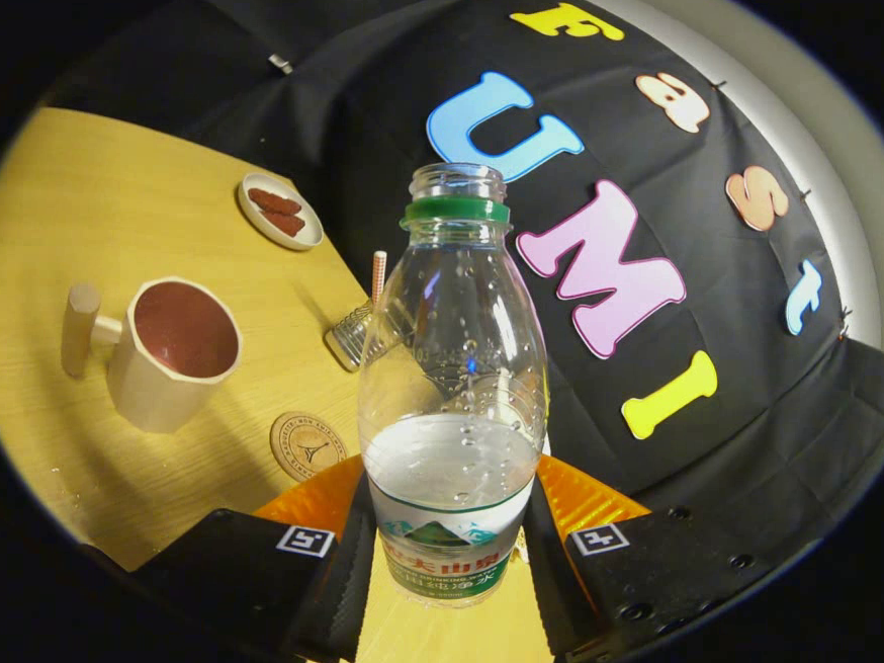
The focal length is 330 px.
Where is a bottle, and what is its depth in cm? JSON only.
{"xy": [455, 354], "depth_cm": 8.7}
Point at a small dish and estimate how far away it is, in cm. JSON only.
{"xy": [257, 179], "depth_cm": 58.8}
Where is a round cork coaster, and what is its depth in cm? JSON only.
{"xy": [306, 445], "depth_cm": 26.9}
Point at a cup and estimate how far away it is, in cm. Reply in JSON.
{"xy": [176, 336], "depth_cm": 17.7}
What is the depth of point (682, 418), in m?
0.644
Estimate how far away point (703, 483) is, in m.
0.619
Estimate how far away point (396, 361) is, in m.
0.091
